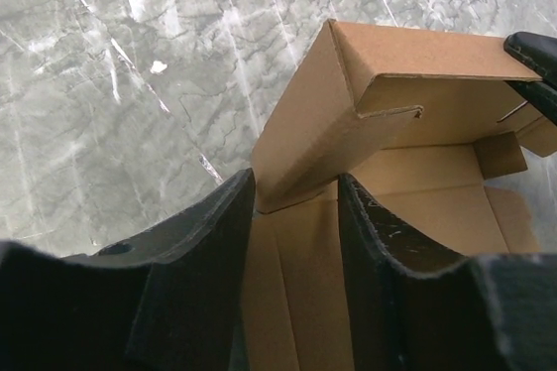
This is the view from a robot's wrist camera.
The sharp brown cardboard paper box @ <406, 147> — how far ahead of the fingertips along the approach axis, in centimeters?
4.0 centimeters.
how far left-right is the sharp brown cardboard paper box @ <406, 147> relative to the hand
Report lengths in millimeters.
Right: 54 millimeters.
